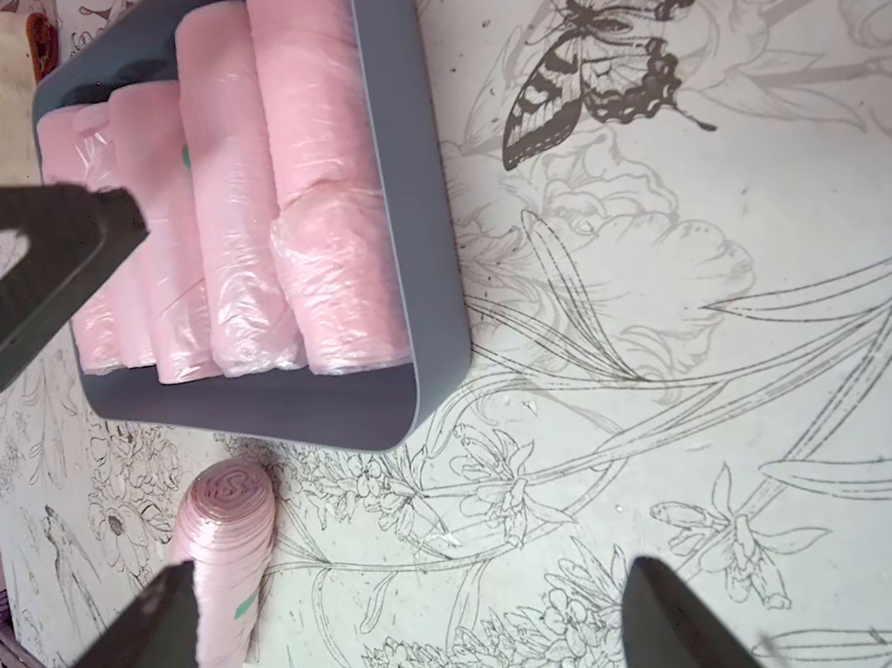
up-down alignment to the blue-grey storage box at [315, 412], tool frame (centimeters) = down: 8
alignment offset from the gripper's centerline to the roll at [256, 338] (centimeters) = left: 6, down: 4
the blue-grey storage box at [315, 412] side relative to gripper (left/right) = left
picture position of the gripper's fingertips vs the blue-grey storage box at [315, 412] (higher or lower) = lower
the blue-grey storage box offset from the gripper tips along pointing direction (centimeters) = 14
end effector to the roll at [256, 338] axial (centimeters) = 14
